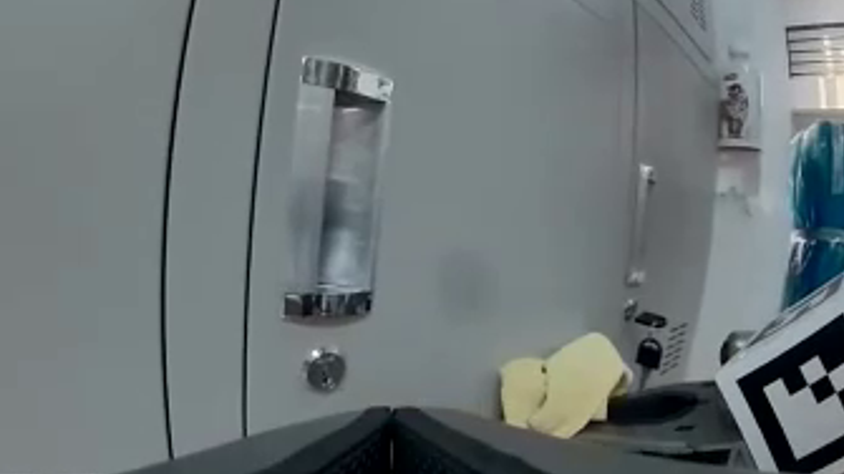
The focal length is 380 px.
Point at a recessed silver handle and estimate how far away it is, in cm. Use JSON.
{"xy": [338, 185], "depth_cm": 15.1}
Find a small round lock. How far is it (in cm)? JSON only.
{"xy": [323, 371], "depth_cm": 15.6}
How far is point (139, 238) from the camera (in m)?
0.115
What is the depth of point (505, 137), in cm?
19.6
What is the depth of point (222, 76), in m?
0.123
